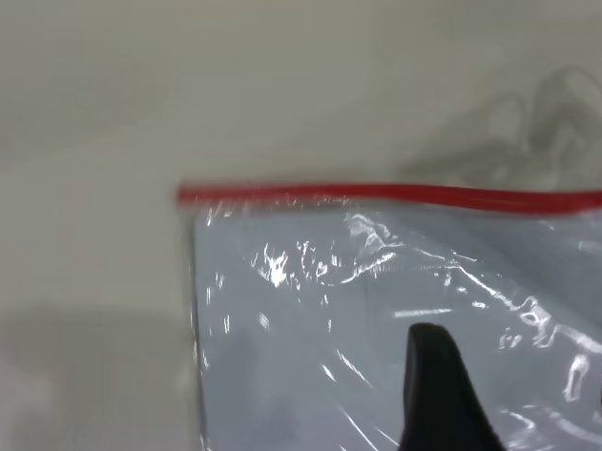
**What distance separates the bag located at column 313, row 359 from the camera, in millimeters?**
371 mm

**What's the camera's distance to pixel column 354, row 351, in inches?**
15.0 in

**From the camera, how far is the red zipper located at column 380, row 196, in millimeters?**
405 mm

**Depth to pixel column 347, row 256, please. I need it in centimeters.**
39.2 cm

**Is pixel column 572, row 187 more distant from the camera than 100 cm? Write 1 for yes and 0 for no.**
0

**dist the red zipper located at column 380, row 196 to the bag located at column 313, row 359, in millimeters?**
121 mm

